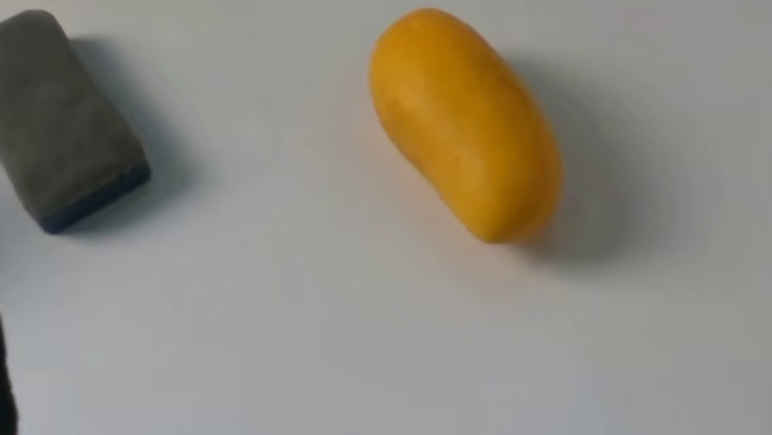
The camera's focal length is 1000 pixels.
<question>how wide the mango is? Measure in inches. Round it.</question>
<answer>Around 2 in, I'd say.</answer>
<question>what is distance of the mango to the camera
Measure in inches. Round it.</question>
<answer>Around 15 in.</answer>
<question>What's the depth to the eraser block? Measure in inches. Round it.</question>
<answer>Estimated at 17 in.</answer>
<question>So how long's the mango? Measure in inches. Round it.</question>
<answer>around 4 in</answer>
